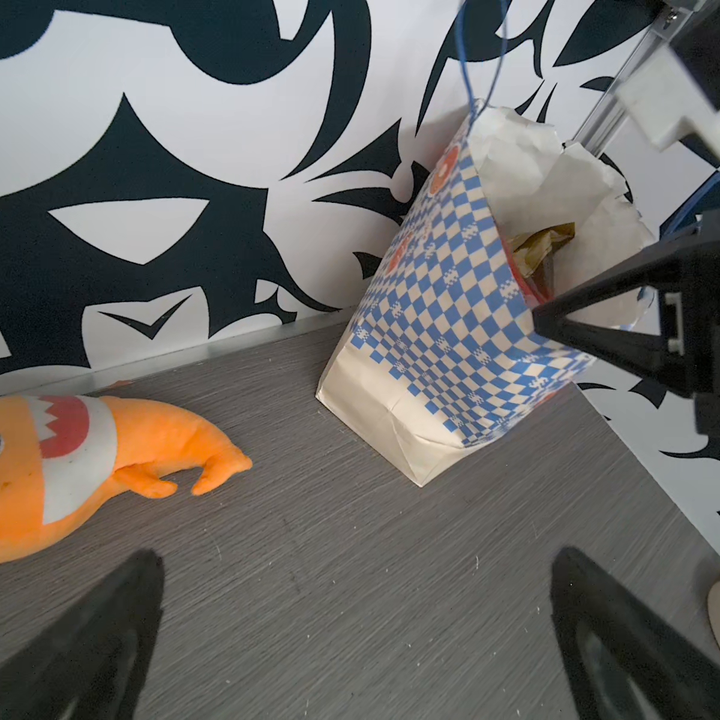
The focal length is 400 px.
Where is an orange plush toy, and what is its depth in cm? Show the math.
Pixel: (11, 473)
Endpoints: (3, 398), (54, 542)
Span in pixels = √((54 - 3)² + (542 - 398)²) = 153 px
Physical span ≈ 10.0 cm
Depth = focal length × physical span / span in pixels = 400 × 10.0 / 153 = 26.1 cm
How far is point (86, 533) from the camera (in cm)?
32.7
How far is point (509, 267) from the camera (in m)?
0.247
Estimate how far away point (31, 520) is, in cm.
25.5
